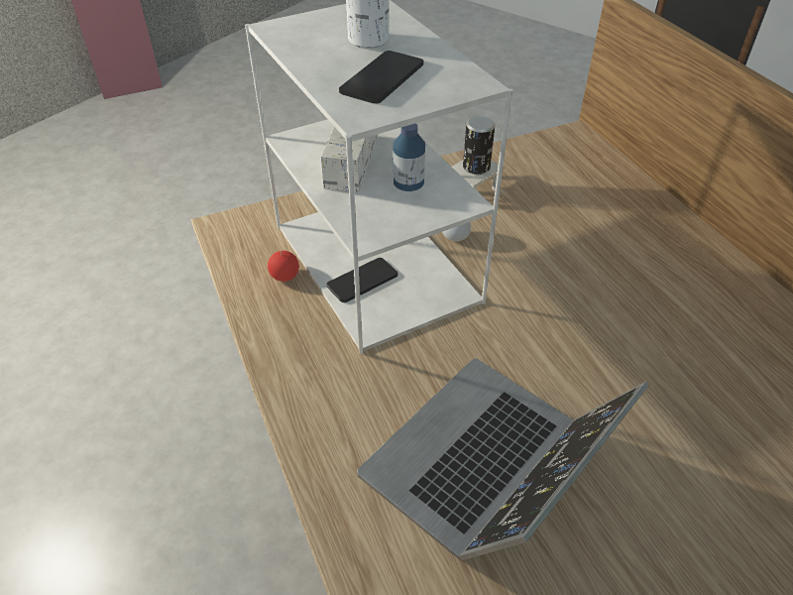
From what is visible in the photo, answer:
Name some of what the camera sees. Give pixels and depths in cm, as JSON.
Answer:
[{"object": "bottle", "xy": [408, 159], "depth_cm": 122.6}]

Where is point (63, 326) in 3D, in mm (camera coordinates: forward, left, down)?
(2573, 1254, 110)

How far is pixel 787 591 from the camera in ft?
3.263

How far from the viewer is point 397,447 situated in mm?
1153

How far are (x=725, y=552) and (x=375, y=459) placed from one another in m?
0.556

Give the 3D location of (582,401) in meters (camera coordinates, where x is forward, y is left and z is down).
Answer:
(1.235, -0.337, 0.188)

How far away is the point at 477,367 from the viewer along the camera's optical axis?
127.6 cm

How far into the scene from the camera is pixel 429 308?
1385 millimetres

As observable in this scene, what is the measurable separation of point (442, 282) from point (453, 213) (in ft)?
0.796

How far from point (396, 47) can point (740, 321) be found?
34.07 inches

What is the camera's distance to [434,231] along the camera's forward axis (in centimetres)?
119.9

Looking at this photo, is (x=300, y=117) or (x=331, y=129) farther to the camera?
(x=300, y=117)

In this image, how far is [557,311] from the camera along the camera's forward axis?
1.394 meters

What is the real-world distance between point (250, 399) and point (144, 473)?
0.406m

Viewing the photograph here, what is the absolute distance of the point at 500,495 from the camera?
1.090m

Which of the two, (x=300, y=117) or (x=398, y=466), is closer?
(x=398, y=466)

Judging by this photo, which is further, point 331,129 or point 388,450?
point 331,129

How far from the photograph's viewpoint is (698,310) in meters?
1.395
